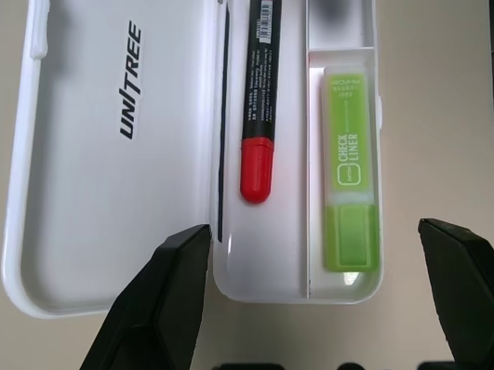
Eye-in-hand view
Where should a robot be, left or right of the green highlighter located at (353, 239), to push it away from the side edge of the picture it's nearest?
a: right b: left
a
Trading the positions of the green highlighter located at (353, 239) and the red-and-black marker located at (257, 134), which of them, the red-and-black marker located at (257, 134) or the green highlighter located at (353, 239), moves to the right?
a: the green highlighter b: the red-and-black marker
b
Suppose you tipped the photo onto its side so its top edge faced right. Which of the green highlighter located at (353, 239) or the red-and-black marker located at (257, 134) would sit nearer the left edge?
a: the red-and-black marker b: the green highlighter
b
